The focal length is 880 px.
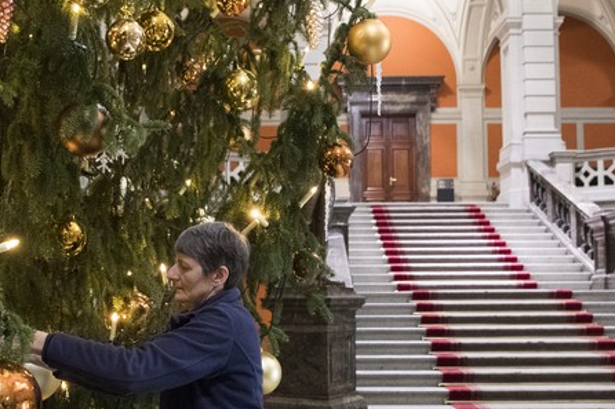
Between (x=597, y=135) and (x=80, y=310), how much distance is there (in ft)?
65.1

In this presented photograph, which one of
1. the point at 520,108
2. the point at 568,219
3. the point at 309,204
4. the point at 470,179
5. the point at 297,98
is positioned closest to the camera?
the point at 297,98

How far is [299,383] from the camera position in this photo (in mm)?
6607

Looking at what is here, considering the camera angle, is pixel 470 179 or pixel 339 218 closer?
pixel 339 218

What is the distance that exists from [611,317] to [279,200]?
7199 mm

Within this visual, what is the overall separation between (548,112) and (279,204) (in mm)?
12909

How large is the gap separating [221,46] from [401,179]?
57.8 feet

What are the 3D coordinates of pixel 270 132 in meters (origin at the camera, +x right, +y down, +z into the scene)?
(-0.79, -1.52, 18.82)

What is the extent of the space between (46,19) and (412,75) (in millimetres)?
19108

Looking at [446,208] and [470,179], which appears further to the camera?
[470,179]

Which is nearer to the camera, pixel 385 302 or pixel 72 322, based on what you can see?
pixel 72 322

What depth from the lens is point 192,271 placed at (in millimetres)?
2137

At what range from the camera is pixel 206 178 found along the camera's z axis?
3.11 meters

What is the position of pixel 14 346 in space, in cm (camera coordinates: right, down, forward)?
(-61, 30, 180)

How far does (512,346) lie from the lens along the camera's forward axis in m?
8.80

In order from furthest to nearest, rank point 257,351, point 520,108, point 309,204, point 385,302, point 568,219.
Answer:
point 520,108
point 568,219
point 385,302
point 309,204
point 257,351

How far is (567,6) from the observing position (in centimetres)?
2113

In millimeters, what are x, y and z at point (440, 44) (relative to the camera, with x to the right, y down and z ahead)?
(3151, -3789, 21345)

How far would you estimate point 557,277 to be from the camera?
11142mm

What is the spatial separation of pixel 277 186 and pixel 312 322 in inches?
140

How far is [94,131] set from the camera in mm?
2219

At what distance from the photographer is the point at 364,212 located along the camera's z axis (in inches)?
563

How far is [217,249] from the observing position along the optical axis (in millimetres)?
2151
